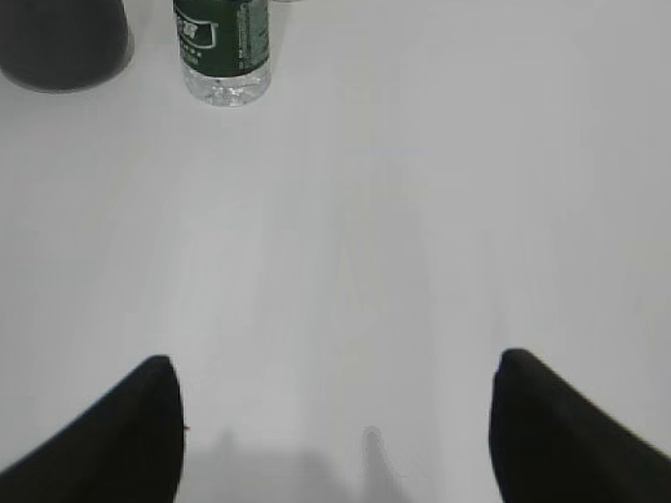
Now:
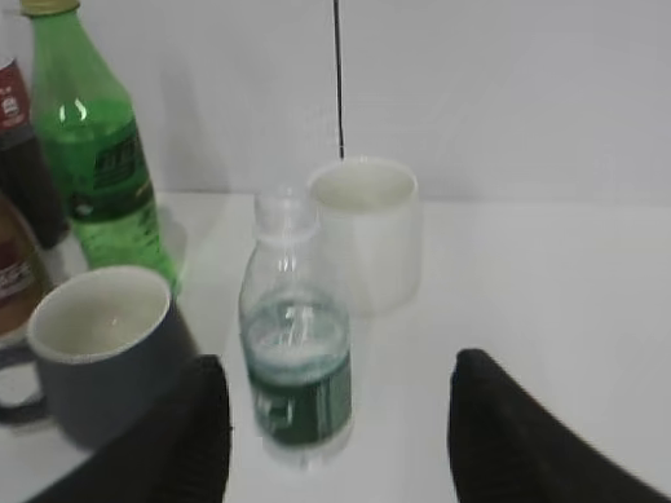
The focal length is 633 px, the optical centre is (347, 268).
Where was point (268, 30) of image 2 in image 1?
out of view
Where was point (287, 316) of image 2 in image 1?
out of view
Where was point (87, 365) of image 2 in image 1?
out of view
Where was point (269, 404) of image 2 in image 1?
[194, 26]
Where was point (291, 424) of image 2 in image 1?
[215, 46]
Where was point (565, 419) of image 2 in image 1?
[455, 80]
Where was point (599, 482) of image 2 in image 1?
on the gripper
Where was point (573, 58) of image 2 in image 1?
out of view
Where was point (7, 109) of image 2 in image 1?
out of view
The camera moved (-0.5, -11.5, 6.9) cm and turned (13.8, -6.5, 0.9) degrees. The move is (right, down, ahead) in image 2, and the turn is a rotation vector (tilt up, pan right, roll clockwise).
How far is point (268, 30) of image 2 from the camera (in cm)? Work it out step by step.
Match in image 1: out of view, so can't triangulate
Estimated depth ≈ 49.5 cm
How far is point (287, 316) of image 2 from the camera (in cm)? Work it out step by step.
Match in image 1: out of view, so can't triangulate
Estimated depth ≈ 30.5 cm
